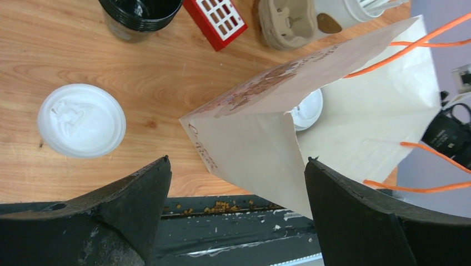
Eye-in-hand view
Query: Fingertips: closer than 50 centimeters to the paper bag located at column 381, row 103? Reply YES or NO.
Result: YES
Query: What's the forward offset of the white lid located at column 80, row 116 from the fingertips along the tool axis? I need it in centimetres. A rough figure will do.
Result: 12 centimeters
Query: Would you need to slide right to line up with the white lid located at column 80, row 116? Reply YES or NO.
Result: NO
